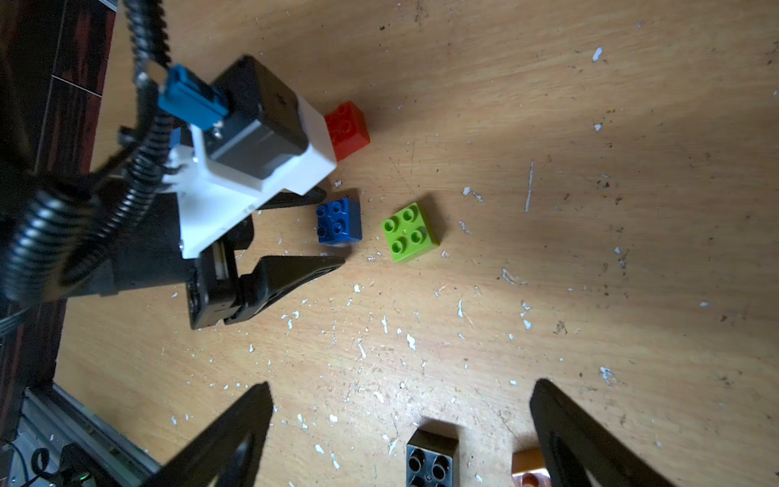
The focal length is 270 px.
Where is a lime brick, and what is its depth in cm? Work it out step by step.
Position in the image: (407, 229)
Edges: (397, 212), (418, 255)
Apparent size = sqrt((418 - 397)^2 + (255 - 212)^2) = 48 px
Actual size ≈ 3.4 cm
Depth = focal length * actual size / apparent size = 270 * 3.4 / 48 = 19.1 cm
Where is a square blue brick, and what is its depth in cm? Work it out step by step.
Position in the image: (339, 227)
Edges: (337, 200), (340, 243)
Apparent size = sqrt((340 - 337)^2 + (243 - 200)^2) = 43 px
Actual size ≈ 3.3 cm
Depth = focal length * actual size / apparent size = 270 * 3.3 / 43 = 20.7 cm
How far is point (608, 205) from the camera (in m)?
0.165
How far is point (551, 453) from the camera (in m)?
0.085
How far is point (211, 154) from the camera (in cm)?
12.2
